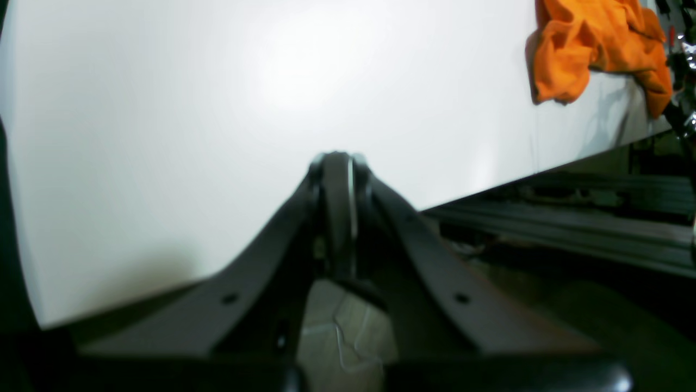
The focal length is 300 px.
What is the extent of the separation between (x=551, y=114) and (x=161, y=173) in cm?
50.6

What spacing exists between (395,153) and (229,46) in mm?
159

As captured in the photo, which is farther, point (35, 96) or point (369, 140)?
point (369, 140)

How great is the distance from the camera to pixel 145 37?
0.552 ft

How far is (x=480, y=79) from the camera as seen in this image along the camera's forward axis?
34.4 centimetres

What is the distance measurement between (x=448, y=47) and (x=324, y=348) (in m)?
1.102

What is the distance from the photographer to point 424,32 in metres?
0.288

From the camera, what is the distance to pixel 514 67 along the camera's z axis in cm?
38.1

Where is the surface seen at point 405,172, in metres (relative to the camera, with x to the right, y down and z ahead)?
(0.054, -0.023, 0.287)

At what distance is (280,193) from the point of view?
8.60 inches

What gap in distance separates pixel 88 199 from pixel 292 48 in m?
0.158

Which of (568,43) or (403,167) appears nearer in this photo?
(403,167)

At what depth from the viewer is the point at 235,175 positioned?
0.656 feet

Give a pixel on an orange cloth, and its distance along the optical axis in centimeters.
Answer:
(592, 49), 47.7 centimeters

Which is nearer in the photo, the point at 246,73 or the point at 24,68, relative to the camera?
the point at 24,68

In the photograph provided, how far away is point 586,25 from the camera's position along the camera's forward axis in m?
0.450

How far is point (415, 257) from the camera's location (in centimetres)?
6.7

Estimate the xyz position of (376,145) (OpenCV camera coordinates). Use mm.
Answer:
(24, -45, 265)
